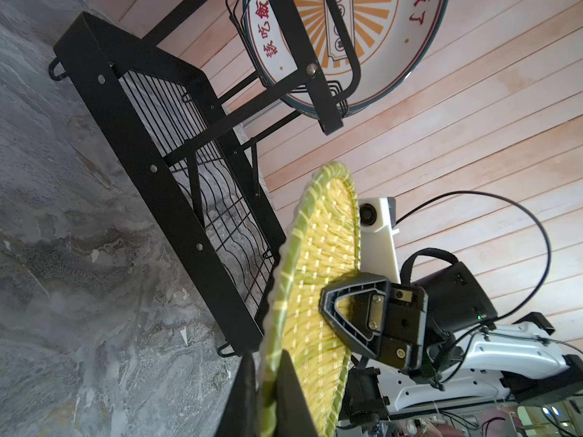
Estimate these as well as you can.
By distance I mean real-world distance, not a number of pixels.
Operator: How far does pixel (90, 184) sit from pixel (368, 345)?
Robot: 31.1 cm
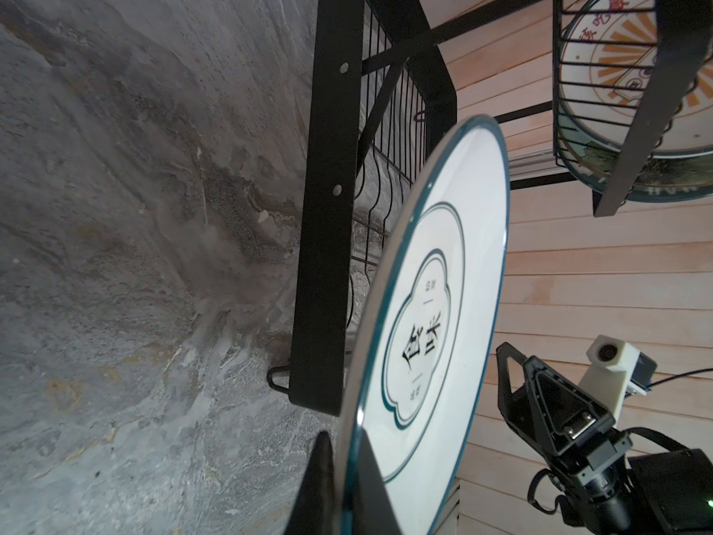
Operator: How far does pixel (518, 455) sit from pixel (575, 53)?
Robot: 71.8 cm
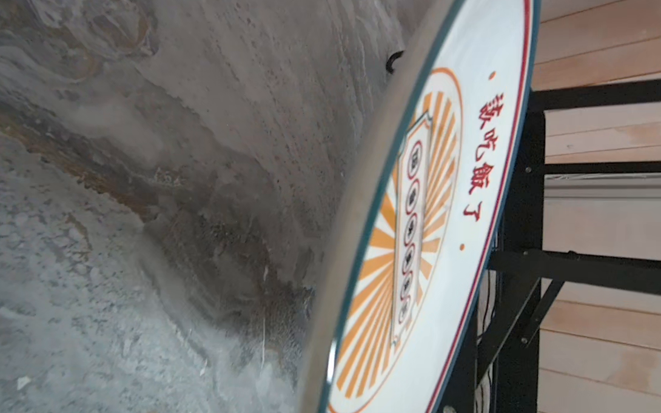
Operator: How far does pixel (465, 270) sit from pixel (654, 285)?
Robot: 10.3 cm
